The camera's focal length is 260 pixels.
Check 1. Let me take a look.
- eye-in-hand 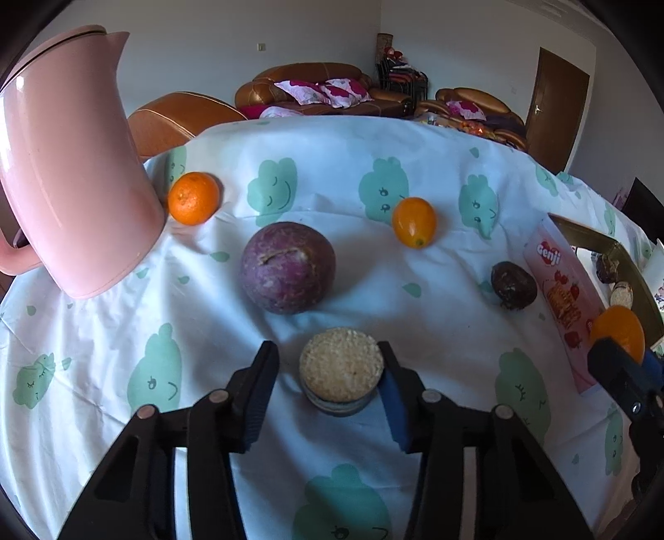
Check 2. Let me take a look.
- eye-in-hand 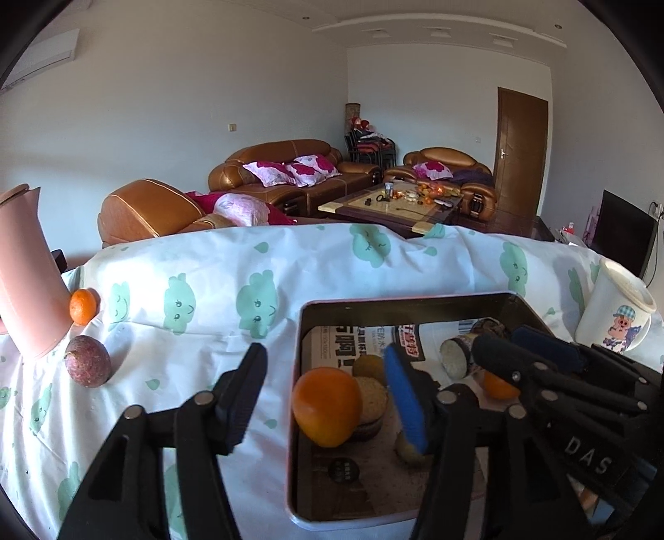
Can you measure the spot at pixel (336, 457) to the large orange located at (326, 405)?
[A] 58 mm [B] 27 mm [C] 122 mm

[A]

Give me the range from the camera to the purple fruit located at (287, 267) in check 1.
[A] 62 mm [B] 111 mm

[B]

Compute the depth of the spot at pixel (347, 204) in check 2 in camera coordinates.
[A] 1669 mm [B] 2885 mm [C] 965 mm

[A]

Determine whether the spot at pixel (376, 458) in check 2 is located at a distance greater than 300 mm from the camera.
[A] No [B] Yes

[A]

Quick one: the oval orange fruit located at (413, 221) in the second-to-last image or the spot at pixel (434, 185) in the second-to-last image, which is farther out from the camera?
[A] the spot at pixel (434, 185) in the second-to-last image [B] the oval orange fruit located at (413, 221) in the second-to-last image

[A]

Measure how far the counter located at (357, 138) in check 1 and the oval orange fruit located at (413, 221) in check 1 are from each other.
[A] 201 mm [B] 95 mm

[B]

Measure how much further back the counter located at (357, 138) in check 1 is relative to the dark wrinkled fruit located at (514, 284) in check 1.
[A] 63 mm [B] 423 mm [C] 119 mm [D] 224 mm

[A]

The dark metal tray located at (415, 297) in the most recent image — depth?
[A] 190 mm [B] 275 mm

[A]

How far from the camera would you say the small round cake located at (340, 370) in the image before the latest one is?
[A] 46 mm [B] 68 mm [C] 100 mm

[C]

